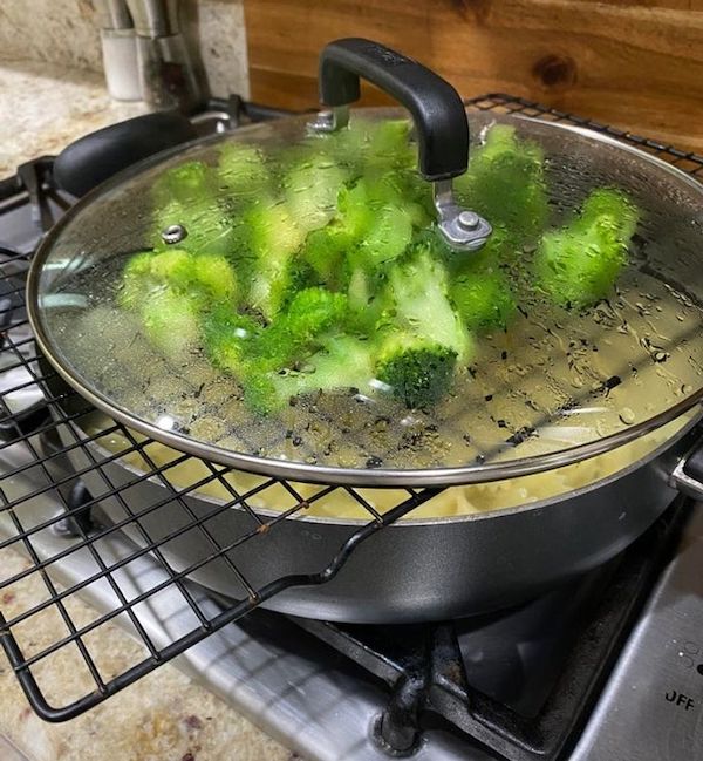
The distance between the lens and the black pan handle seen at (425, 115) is 45.2 cm.
